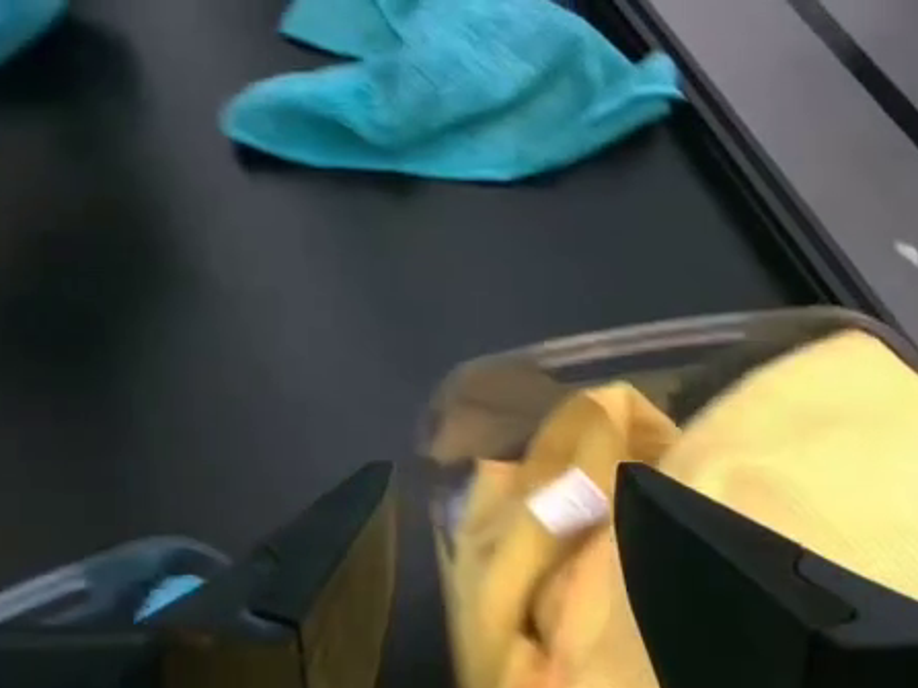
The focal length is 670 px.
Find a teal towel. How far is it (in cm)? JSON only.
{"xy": [489, 91], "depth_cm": 35.3}
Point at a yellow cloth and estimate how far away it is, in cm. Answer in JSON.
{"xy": [849, 450], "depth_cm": 19.2}
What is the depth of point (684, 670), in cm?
8.2
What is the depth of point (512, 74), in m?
0.35
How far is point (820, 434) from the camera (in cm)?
19.7
